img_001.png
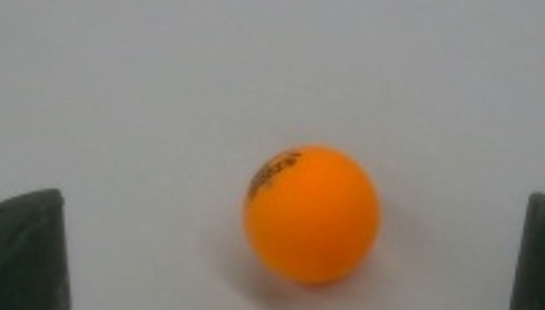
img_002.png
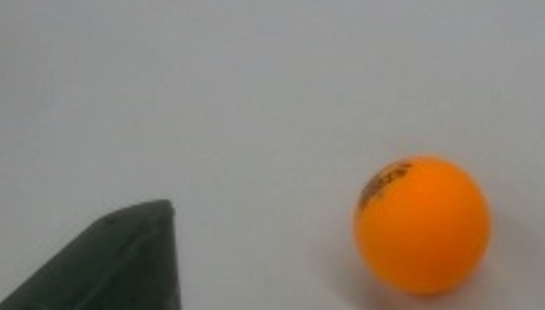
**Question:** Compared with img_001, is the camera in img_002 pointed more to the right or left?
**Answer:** Left

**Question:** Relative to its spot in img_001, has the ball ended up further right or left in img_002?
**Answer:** Right

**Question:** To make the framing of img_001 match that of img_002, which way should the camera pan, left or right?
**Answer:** Left

